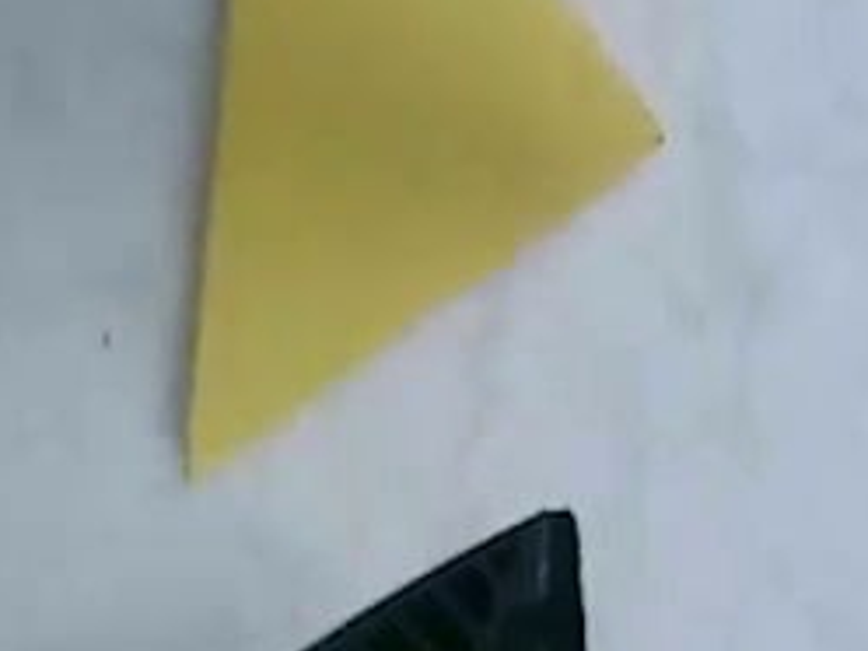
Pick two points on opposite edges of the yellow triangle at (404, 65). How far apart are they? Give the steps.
Real span ≈ 4.2 cm
Edge pixels: (227, 48), (631, 87)
Apparent span = √((631 − 227)² + (87 − 48)²) = 406 px
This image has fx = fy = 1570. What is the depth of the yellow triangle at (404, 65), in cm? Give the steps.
Distance from the camera = focal length × real span ÷ apparent span = 1570 × 4.2 ÷ 406 = 16.2 cm
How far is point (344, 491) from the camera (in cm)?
18.3
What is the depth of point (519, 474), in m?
0.18
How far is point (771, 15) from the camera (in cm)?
16.9
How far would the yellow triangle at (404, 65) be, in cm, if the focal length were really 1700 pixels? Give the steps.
Distance from the camera = focal length × real span ÷ apparent span = 1700 × 4.2 ÷ 406 = 17.6 cm
